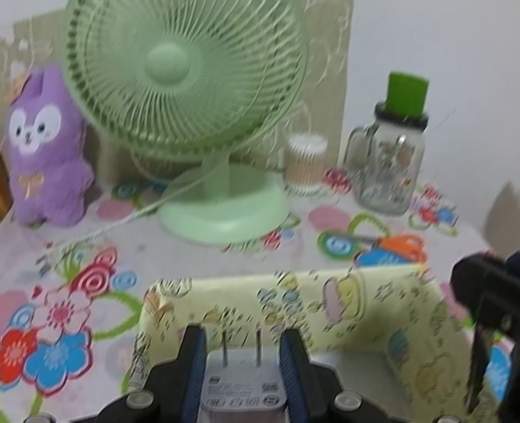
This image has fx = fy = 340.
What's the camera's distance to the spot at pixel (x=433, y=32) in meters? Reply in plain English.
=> In camera coordinates, the spot at pixel (x=433, y=32) has a depth of 0.457 metres.
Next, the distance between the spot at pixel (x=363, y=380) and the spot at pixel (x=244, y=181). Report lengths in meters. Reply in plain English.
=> The estimated distance from the spot at pixel (x=244, y=181) to the spot at pixel (x=363, y=380) is 0.301 metres.
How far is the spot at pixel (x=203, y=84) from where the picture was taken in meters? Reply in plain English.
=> Seen from the camera, the spot at pixel (x=203, y=84) lies at a depth of 0.253 metres.
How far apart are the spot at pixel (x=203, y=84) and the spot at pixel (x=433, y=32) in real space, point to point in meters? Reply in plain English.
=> Straight-line distance, the spot at pixel (x=203, y=84) to the spot at pixel (x=433, y=32): 0.438 metres.
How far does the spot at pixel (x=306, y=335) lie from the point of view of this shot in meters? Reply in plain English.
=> Looking through the camera, the spot at pixel (x=306, y=335) is about 0.239 metres away.
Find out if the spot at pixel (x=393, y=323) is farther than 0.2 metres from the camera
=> Yes
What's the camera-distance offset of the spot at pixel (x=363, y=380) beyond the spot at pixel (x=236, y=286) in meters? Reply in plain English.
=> The range offset of the spot at pixel (x=363, y=380) beyond the spot at pixel (x=236, y=286) is 0.032 metres.
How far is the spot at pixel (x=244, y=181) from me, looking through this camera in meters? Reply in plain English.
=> From where the picture was taken, the spot at pixel (x=244, y=181) is about 0.463 metres away.
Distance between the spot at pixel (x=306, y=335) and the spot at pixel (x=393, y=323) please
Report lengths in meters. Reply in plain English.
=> Between the spot at pixel (x=306, y=335) and the spot at pixel (x=393, y=323), the distance is 0.072 metres.
